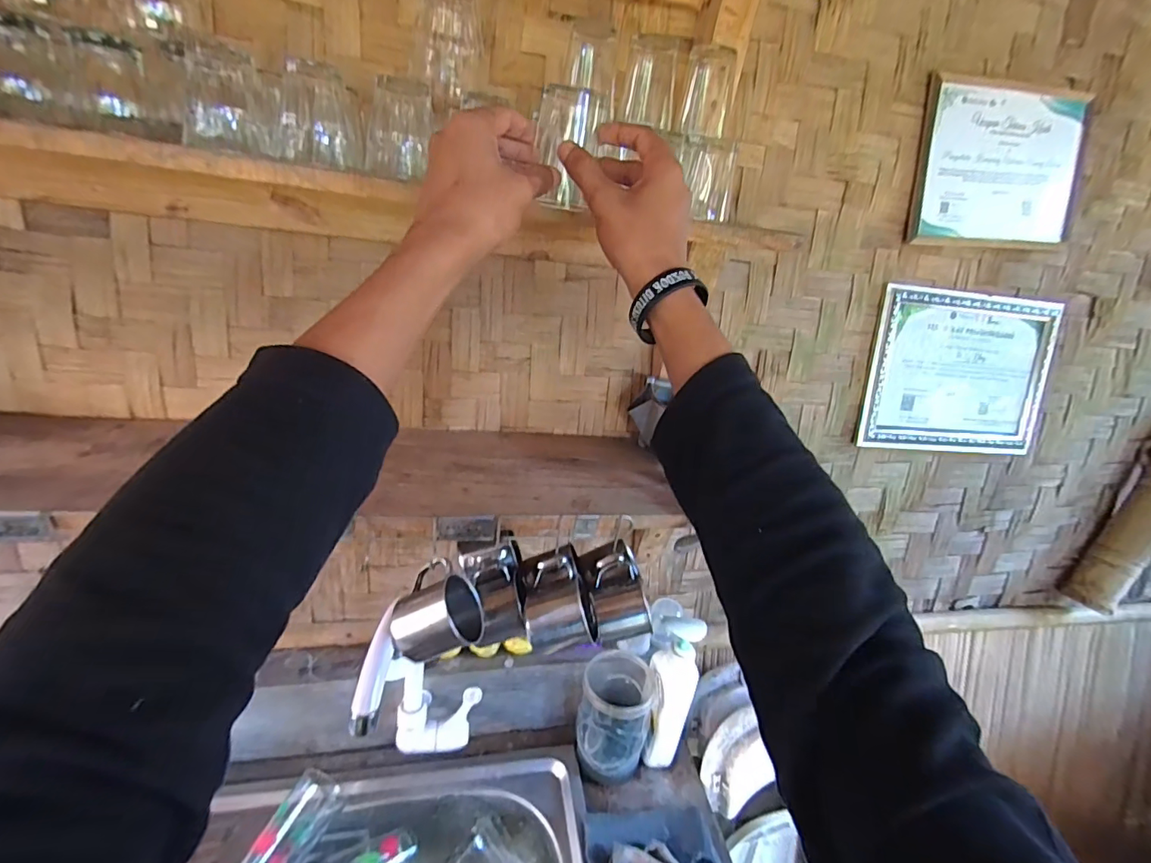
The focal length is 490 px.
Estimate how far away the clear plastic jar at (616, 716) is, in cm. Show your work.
Opposite edges: (625, 650), (602, 784)
Actual size ≈ 19.2 cm
Size in the image = √((625 − 602)² + (784 − 650)²) = 136 px
Depth = focal length × actual size ÷ size in the image = 490 × 19.2 ÷ 136 = 69.2 cm
